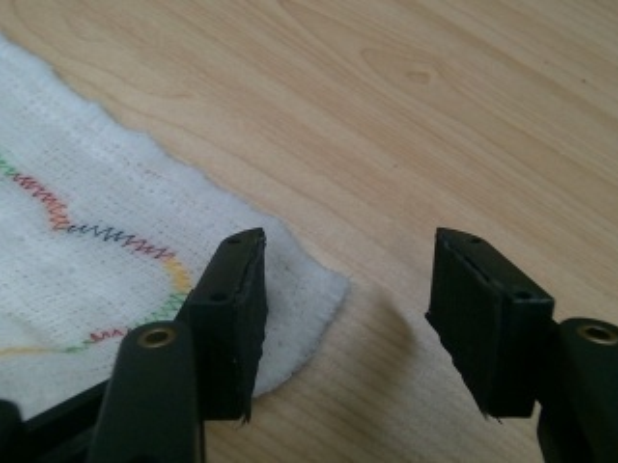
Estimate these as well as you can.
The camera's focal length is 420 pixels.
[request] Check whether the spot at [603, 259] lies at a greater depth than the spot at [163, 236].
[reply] yes
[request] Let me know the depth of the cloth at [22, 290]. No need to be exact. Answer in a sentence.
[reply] The distance from the camera to the cloth at [22, 290] is 10cm.
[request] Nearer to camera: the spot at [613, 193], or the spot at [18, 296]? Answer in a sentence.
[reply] Between the spot at [18, 296] and the spot at [613, 193], the nearer to the camera turns out to be the spot at [18, 296].
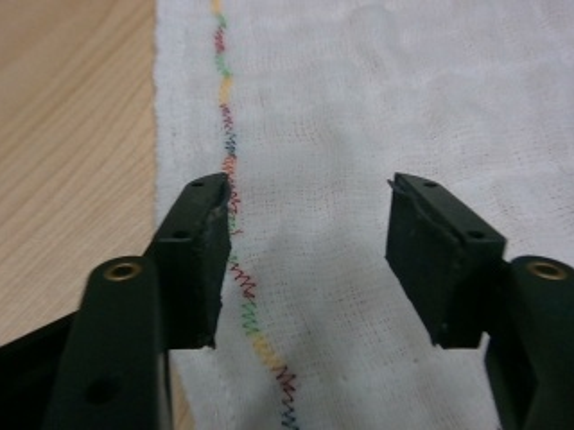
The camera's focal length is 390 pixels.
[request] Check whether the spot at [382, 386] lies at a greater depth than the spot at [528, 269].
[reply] yes
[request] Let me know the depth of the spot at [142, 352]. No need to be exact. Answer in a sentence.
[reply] The distance from the camera to the spot at [142, 352] is 5cm.
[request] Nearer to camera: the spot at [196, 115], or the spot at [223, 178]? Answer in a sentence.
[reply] Between the spot at [223, 178] and the spot at [196, 115], the nearer to the camera turns out to be the spot at [223, 178].
